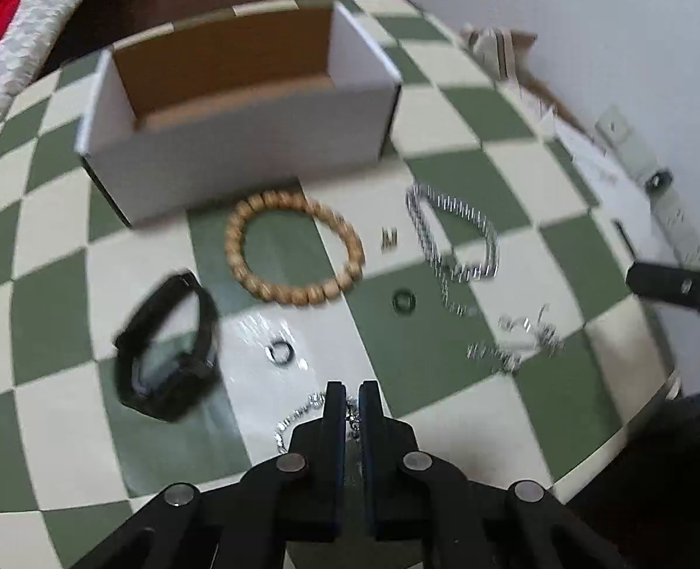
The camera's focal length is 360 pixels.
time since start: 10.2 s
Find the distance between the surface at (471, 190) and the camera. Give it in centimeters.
24.3
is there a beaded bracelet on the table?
yes, there's a beaded bracelet lying on the table.
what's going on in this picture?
a black gripper is over a checkered table with some jewelry, a black wristband and a box on it.
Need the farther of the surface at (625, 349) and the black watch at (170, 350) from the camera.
surface at (625, 349)
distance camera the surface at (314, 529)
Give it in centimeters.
6.0
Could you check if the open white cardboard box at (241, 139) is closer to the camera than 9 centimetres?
No
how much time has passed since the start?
10.2 seconds have passed since the start.
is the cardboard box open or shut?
it's open
